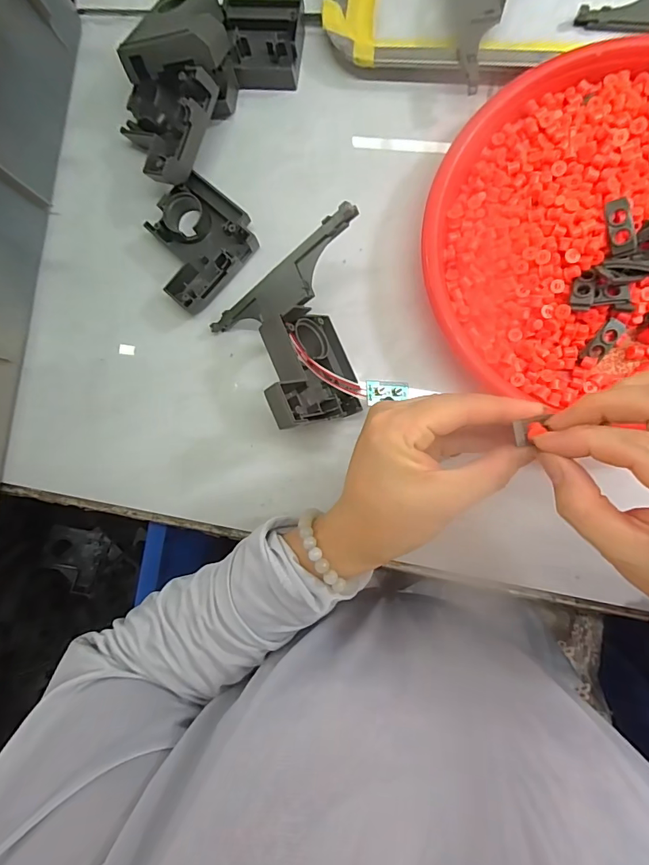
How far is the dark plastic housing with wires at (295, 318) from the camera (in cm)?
29.6
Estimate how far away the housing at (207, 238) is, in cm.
33.7
